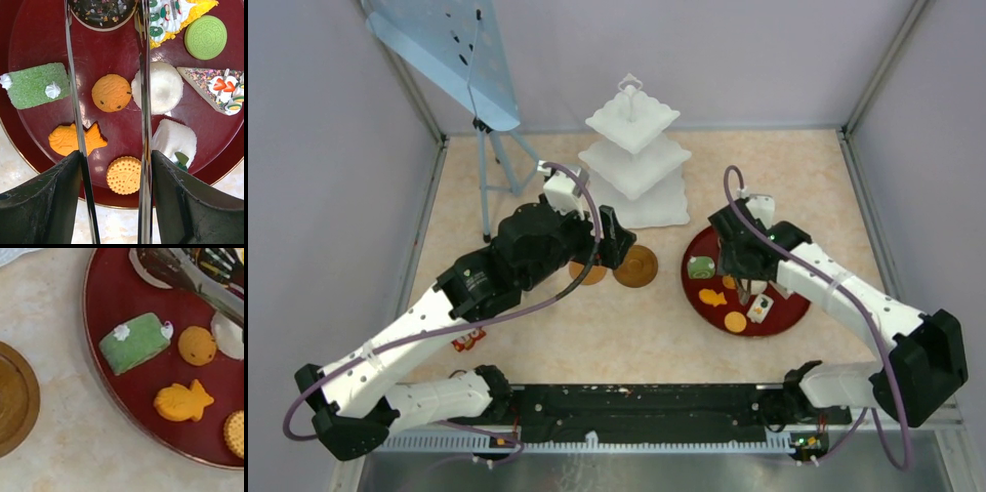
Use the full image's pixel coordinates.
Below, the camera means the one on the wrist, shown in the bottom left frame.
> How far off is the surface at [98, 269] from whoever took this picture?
0.524 m.
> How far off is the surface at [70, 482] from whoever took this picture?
0.451 m.
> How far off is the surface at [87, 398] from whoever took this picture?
0.482 m.
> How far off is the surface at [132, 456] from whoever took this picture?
0.479 m.
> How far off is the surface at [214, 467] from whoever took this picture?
0.504 m.
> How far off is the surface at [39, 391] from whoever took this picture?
0.455 m.
